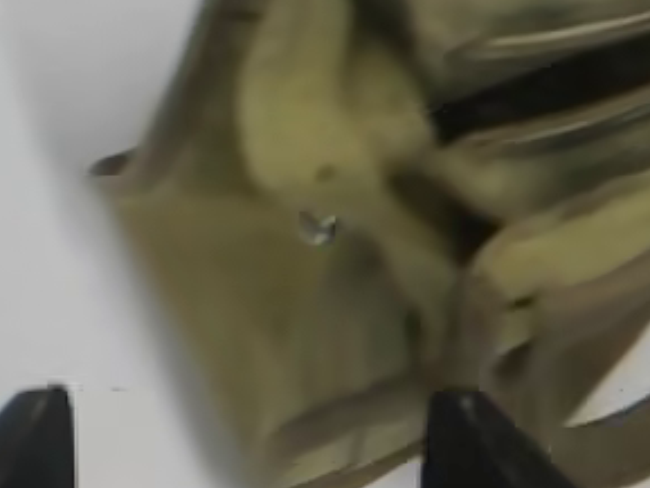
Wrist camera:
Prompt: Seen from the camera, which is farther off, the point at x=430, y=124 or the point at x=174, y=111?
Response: The point at x=174, y=111.

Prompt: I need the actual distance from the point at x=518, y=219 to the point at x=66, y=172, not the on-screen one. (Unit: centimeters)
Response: 22.9 centimetres.

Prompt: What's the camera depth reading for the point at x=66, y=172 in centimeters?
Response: 42.2 centimetres.

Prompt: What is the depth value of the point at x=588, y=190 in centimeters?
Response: 25.9 centimetres.

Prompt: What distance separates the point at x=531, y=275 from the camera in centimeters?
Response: 24.5 centimetres.

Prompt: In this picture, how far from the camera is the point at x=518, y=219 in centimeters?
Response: 24.4 centimetres.

